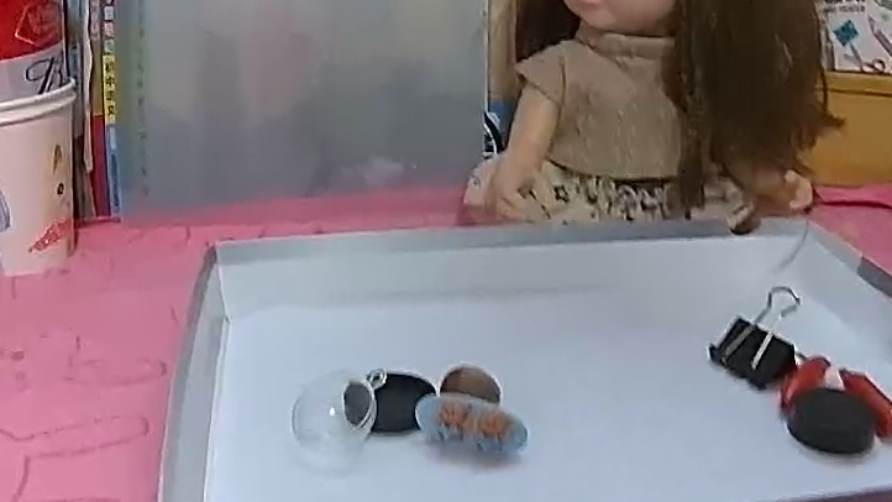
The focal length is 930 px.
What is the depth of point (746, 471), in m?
0.318
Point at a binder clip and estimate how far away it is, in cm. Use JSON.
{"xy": [750, 349], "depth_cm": 38.2}
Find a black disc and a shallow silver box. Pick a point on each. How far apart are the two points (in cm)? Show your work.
Black disc: pixel (825, 421), depth: about 33.2 cm
Shallow silver box: pixel (661, 482), depth: about 31.1 cm
Gap across the image: about 6.6 cm
Depth gap = 33.2 - 31.1 = 2.1 cm
Straight-line distance = sqrt(gap across the image^2 + depth gap^2) = sqrt(6.6^2 + 2.1^2) = 6.9 cm
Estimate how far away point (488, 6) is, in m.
0.536
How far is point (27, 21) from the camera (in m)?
0.388
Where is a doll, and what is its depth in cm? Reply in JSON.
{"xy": [667, 30], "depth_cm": 47.8}
